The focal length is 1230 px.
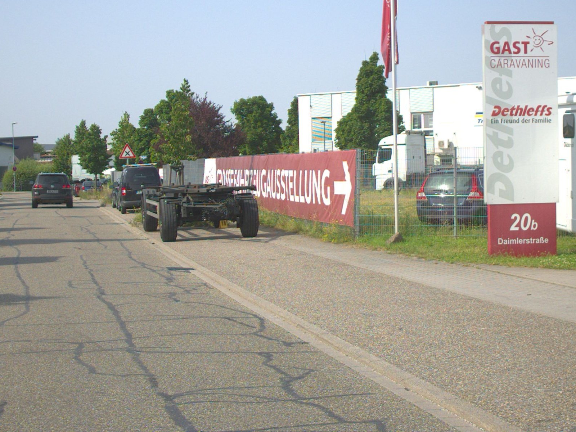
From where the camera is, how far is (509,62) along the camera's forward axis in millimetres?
20679

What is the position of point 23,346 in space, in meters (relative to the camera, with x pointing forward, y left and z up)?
(11.87, 2.55, -1.25)

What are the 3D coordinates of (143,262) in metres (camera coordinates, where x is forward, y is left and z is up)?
(23.99, 2.81, -0.90)

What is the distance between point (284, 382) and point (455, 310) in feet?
15.3

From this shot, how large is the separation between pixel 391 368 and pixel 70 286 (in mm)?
9297

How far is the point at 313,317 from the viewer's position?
46.8 ft

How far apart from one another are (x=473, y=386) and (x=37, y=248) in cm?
2031

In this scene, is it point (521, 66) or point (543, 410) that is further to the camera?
point (521, 66)

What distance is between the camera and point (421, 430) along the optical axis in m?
7.93

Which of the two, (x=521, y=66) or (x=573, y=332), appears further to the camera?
(x=521, y=66)

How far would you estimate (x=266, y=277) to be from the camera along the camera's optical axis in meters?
19.7

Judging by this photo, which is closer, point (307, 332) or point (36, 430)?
point (36, 430)

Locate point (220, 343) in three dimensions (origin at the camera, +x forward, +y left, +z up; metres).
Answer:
(12.27, 0.68, -1.26)

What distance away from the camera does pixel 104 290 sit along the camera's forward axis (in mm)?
18105

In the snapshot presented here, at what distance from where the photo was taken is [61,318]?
14517 millimetres

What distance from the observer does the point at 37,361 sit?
10919 mm

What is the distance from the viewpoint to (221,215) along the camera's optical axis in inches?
1219

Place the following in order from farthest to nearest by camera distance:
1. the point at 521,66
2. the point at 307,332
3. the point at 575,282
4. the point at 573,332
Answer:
the point at 521,66 → the point at 575,282 → the point at 307,332 → the point at 573,332

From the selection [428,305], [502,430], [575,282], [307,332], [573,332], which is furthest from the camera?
[575,282]

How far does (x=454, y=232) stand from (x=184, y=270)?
664 centimetres

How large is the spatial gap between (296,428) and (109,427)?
1.21 meters

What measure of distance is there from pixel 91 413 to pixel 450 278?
10.5m

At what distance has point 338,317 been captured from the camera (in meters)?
14.1
